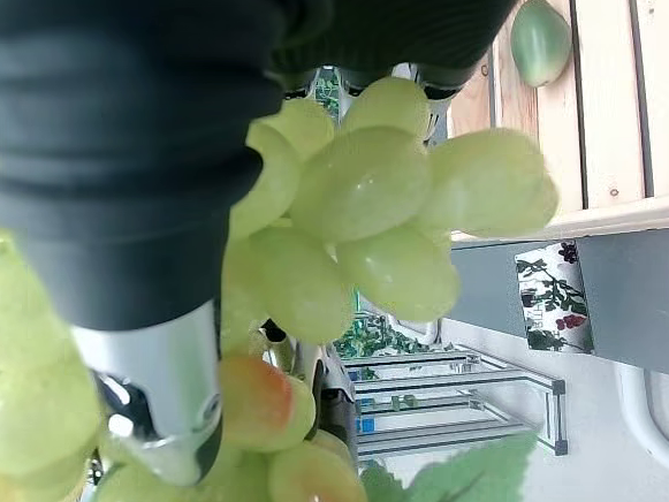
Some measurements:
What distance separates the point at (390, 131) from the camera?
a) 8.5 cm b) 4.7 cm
a
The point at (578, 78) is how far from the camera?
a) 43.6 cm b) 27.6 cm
a
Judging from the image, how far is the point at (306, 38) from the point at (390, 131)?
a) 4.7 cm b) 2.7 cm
b
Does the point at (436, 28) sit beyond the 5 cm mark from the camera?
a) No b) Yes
b
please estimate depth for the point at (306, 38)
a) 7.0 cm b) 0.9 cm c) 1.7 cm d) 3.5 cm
a
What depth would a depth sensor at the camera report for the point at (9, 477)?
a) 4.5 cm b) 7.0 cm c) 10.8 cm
b
